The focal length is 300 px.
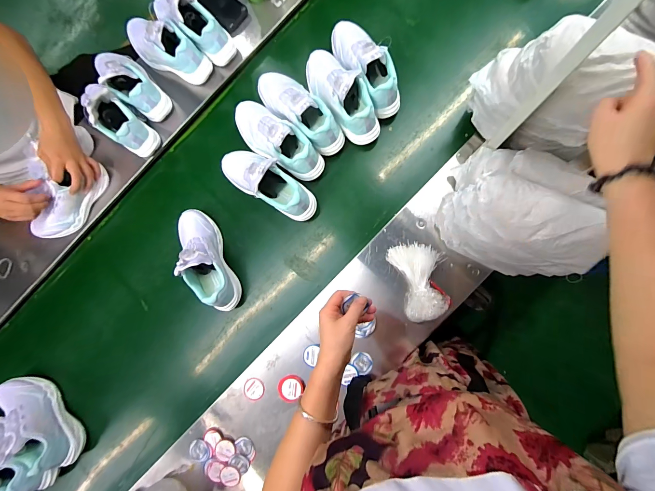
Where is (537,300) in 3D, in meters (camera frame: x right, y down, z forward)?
(0.903, 0.236, 1.297)

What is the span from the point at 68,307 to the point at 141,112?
576 mm

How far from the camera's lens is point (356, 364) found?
670mm

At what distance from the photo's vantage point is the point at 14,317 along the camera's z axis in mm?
844

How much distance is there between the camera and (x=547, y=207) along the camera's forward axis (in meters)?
0.473

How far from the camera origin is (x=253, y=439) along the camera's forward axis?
2.222 feet

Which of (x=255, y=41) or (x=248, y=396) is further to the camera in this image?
(x=255, y=41)

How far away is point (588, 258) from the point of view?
0.475 meters

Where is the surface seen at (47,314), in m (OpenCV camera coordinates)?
(-0.790, 0.194, 0.850)

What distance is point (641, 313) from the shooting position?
1.020ft

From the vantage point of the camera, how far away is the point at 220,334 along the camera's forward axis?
759mm

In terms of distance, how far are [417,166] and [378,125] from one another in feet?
0.438

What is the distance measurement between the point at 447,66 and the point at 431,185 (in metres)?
0.315

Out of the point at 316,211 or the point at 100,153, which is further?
the point at 100,153

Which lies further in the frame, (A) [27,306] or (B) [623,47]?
(A) [27,306]

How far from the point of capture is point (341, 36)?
71.7 cm

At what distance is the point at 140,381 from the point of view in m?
0.817

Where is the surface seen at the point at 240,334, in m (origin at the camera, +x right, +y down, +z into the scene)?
(-0.215, 0.222, 0.745)

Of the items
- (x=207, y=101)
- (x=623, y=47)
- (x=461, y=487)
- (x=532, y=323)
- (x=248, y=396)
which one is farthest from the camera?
(x=532, y=323)

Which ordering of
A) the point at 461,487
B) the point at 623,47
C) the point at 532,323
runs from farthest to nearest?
the point at 532,323 > the point at 623,47 > the point at 461,487

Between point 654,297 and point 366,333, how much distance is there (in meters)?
0.458

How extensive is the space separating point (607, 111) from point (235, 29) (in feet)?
2.708

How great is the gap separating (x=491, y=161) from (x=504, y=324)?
3.149 feet
